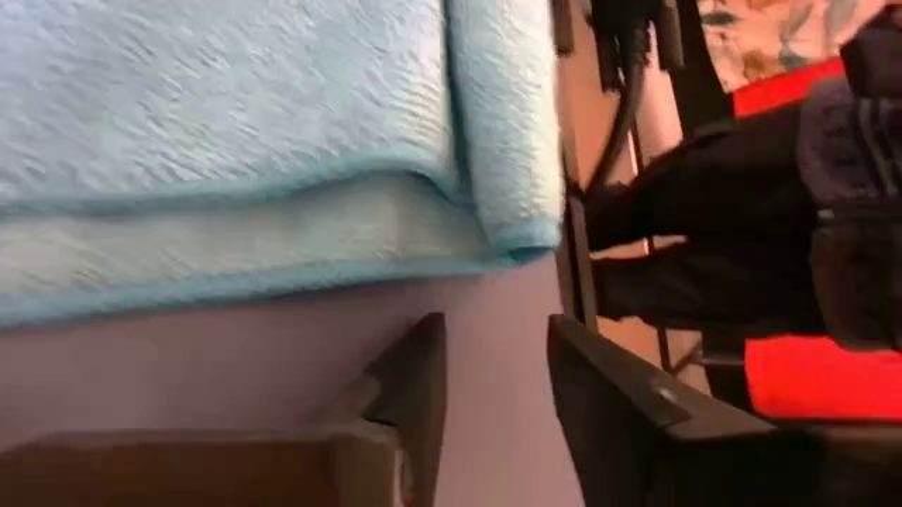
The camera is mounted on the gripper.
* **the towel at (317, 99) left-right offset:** left: 0.035 m
